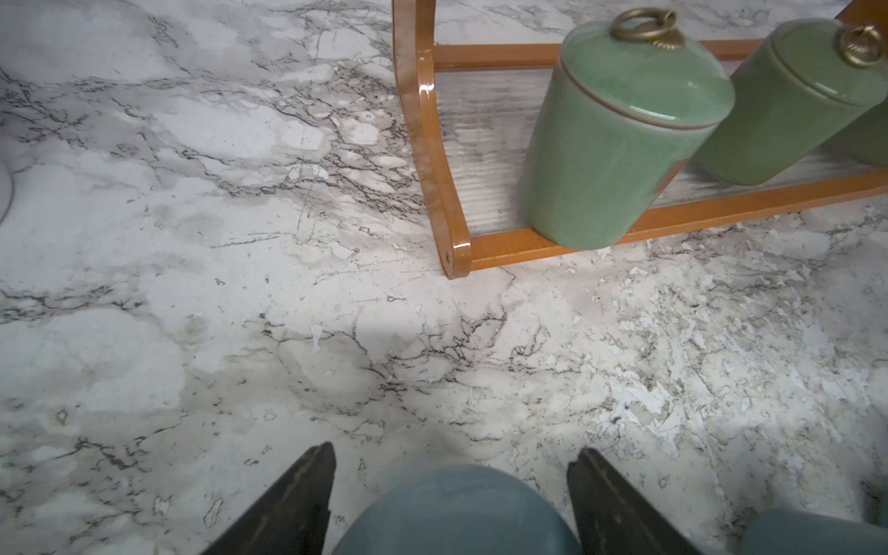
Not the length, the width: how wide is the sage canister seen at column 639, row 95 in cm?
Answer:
7.1
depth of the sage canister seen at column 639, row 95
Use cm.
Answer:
12.2
